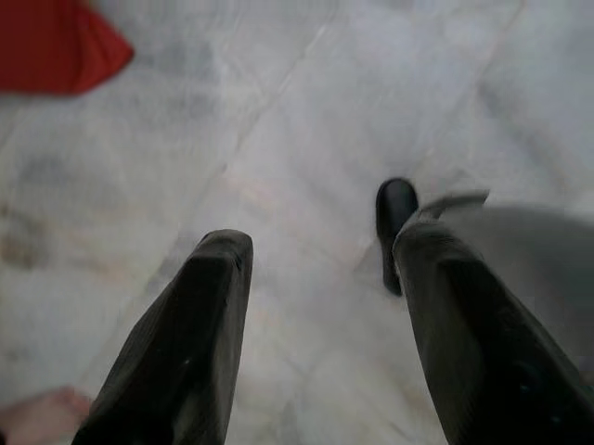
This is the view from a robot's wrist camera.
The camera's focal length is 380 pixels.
Need depth of the surface at column 147, row 273 from the camera.
0.637 metres.
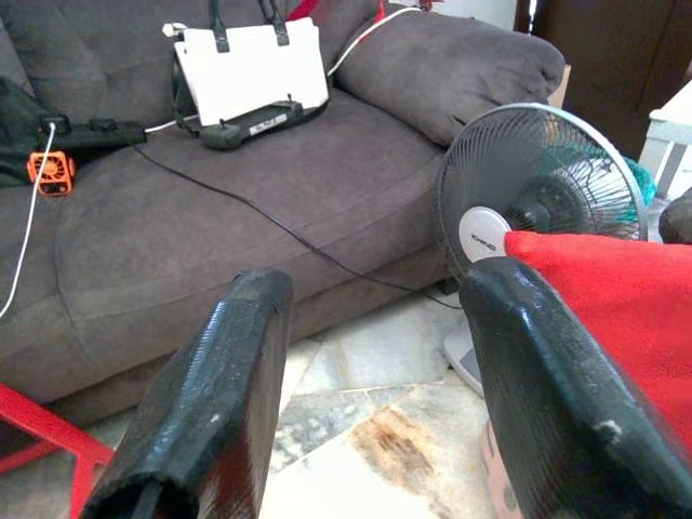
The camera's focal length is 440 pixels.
Need depth of the surface at column 473, row 466 from the camera.
0.771 metres.
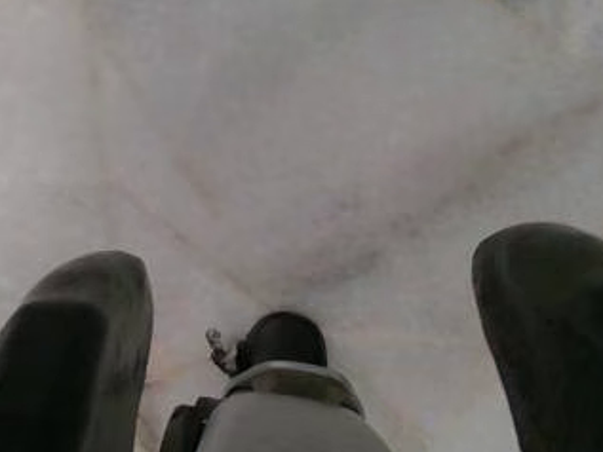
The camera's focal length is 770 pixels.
Need depth of the surface at column 204, row 348 from the camera.
0.639 metres.
